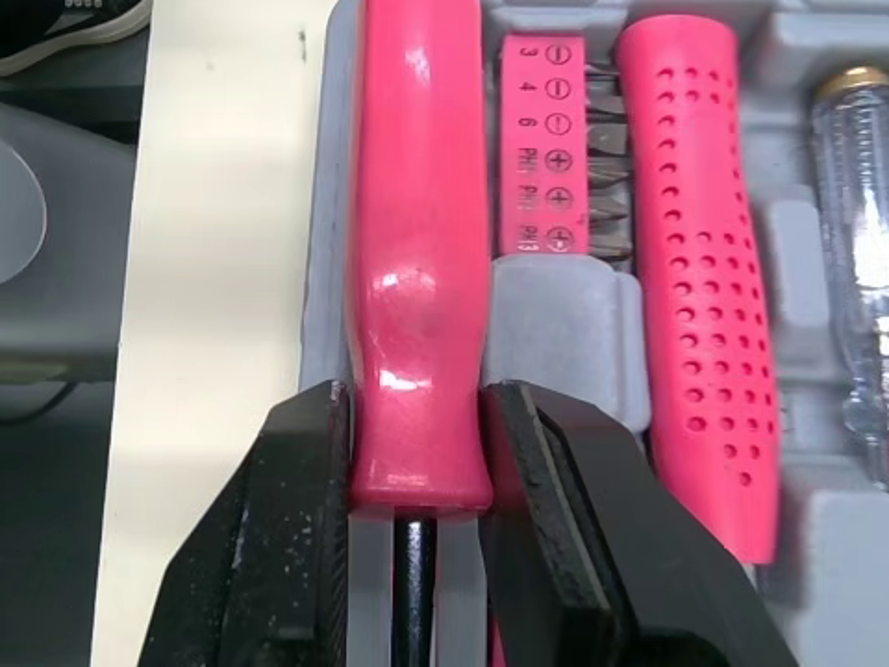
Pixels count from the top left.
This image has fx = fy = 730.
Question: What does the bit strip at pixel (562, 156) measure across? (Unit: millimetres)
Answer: 16 mm

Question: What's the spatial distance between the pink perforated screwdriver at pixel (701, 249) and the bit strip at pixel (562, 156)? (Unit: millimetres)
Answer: 29 mm

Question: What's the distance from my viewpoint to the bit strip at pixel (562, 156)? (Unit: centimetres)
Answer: 13 cm

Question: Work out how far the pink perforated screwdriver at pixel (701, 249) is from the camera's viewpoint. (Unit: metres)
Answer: 0.12 m

